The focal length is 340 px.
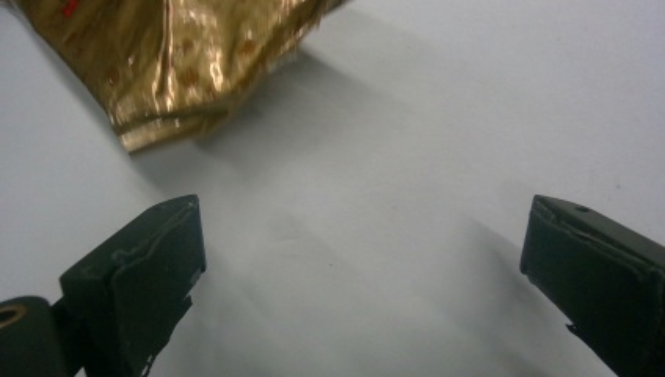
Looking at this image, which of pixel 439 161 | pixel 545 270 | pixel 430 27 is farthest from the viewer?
pixel 430 27

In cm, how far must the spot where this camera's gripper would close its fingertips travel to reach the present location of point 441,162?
3.5

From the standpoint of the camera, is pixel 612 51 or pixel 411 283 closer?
pixel 411 283

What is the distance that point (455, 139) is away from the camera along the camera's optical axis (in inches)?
4.89

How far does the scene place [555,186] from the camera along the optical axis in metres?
0.12

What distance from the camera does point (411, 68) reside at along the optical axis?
0.453ft

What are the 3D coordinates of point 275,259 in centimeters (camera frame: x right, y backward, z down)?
(-1.8, -11.1, 2.3)

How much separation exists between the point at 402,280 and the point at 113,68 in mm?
112

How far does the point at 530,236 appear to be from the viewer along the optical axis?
8.2 centimetres

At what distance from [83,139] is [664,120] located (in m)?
0.22

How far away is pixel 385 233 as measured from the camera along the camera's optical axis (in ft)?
0.37

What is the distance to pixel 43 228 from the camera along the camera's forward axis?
4.83 inches

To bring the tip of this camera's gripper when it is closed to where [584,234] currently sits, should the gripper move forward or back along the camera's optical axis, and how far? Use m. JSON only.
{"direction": "back", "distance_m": 0.044}

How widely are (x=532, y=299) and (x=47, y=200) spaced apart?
17.2cm

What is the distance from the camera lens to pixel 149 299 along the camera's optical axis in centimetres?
6.4

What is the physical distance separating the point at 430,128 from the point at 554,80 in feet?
0.17

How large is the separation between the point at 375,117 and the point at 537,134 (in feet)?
0.19

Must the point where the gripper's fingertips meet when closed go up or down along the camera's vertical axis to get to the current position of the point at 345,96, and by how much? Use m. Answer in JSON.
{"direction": "up", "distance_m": 0.043}

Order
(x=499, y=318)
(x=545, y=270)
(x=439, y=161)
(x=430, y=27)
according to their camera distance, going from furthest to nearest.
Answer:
1. (x=430, y=27)
2. (x=439, y=161)
3. (x=499, y=318)
4. (x=545, y=270)

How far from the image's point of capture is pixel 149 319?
6.4 centimetres

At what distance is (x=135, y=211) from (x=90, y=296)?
0.249ft

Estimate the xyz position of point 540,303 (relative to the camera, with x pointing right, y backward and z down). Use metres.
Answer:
(0.063, -0.102, 0.035)

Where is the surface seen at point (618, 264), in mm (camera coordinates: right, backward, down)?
(51, -60, 14)

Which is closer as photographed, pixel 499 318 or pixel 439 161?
pixel 499 318

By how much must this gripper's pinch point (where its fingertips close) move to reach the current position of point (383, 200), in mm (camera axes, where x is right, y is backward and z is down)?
(9, -4, -2)

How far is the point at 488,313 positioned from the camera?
101 mm

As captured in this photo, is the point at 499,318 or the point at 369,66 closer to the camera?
the point at 499,318
